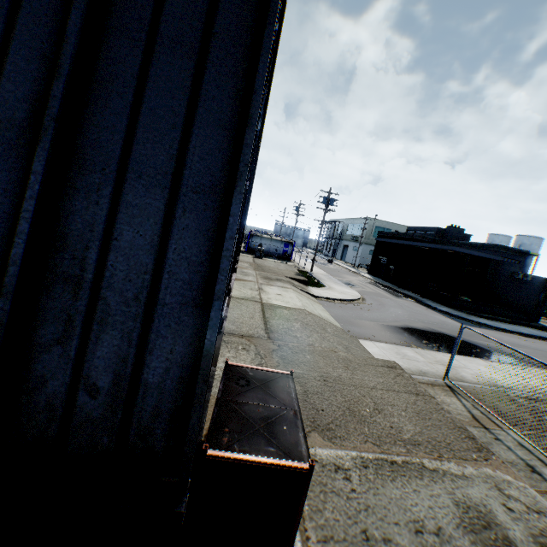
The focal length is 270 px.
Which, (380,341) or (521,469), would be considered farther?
(380,341)

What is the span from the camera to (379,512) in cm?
385

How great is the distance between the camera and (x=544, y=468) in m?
6.27

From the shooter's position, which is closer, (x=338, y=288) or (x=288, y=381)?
(x=288, y=381)

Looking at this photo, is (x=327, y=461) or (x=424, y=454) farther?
(x=424, y=454)

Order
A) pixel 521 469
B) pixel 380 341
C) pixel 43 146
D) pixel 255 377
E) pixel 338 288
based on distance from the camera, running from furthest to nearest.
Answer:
pixel 338 288, pixel 380 341, pixel 521 469, pixel 255 377, pixel 43 146

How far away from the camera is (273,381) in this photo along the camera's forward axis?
4418mm

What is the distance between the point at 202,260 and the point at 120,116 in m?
1.31

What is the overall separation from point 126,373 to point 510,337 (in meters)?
26.7

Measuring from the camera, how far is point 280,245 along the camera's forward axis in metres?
39.7

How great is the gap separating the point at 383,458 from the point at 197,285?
4879 mm

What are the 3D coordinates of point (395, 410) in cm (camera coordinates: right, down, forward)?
(286, 322, 643)

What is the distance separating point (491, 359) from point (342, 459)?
14.0 meters

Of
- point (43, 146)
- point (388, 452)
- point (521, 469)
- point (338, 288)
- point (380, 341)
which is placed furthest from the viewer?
point (338, 288)

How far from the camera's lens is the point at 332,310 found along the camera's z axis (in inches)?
682

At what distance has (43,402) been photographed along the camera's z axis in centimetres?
202

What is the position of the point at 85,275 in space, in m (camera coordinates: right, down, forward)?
(-1.44, 0.02, 2.09)

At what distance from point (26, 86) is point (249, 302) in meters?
11.0

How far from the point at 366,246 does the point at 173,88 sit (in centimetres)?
5600

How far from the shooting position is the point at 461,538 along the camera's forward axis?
3729mm

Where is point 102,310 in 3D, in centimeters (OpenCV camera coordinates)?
(-132, 29, 210)

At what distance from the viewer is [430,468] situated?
191 inches

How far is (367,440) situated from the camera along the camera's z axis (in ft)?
17.2
